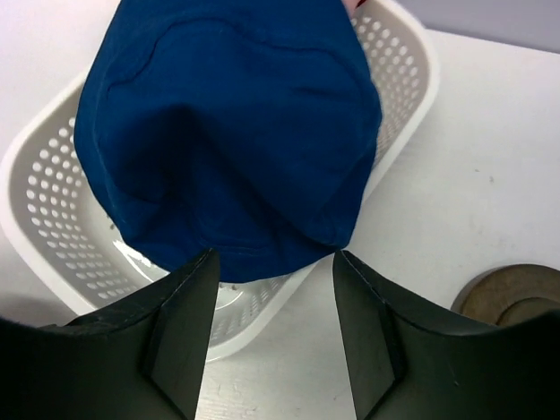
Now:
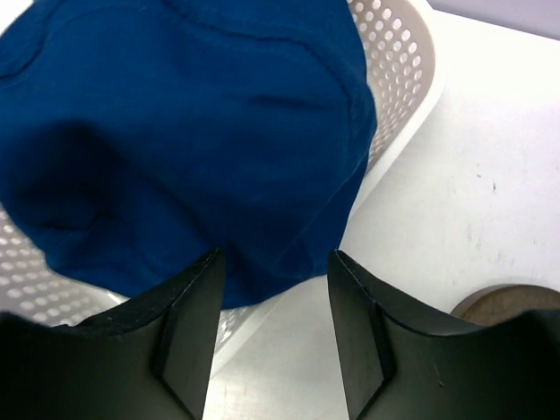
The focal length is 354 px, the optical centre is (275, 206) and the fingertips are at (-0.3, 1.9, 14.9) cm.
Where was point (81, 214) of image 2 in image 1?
[157, 189]
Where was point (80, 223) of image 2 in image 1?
[155, 198]
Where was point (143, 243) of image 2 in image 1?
[201, 214]
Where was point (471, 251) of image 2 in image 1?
[474, 237]
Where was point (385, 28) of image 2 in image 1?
[385, 45]
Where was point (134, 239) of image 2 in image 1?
[191, 215]
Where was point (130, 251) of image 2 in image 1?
[185, 225]
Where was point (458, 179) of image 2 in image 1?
[457, 174]
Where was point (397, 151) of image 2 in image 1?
[400, 147]
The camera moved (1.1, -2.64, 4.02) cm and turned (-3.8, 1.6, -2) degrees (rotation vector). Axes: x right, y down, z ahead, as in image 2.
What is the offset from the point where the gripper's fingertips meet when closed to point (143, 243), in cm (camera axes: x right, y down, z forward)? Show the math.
In image 1: (201, 214)
Lens distortion: small
Without the rotation = (201, 214) rotated by (3.8, -1.6, 2) degrees = (191, 188)
Disparity in y = 188 - 243 = -55 px
Pixels from centre = 188 - 206 = -18 px
Depth = (focal length * move down - pixels from centre * move ahead) / disparity = (354 * (-2.64) - (-18) * 4.02) / (-55) = (-934.56 - (-72.36)) / (-55) = -862.2 / (-55) = 15.7 cm
Right of the camera = (x - centre x) * depth / focal length = (143 - 275) * 15.7 / 354 = -5.9 cm
Down from the camera = (y - centre y) * depth / focal length = (243 - 206) * 15.7 / 354 = 1.6 cm
From the fingertips = (right, down, depth) - fingertips = (-5.9, 1.6, 15.7) - (-0.3, 1.9, 14.9) = (-5.6, -0.3, 0.8) cm
Between the fingers? no
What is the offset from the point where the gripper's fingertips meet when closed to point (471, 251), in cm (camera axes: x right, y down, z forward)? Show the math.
In image 1: (474, 237)
Lens distortion: small
Without the rotation = (474, 237) rotated by (3.8, -1.6, 2) degrees = (460, 220)
Disparity in y = 220 - 251 = -31 px
Pixels from centre = 220 - 206 = 14 px
Depth = (focal length * move down - pixels from centre * move ahead) / disparity = (354 * (-2.64) - 14 * 4.02) / (-31) = (-934.56 - 56.28) / (-31) = -990.84 / (-31) = 32.0 cm
Right of the camera ~ 17.9 cm
Down from the camera ~ 4.1 cm
From the fingertips = (right, down, depth) - fingertips = (17.9, 4.1, 32.0) - (-0.3, 1.9, 14.9) = (18.2, 2.2, 17.1) cm
Between the fingers? no
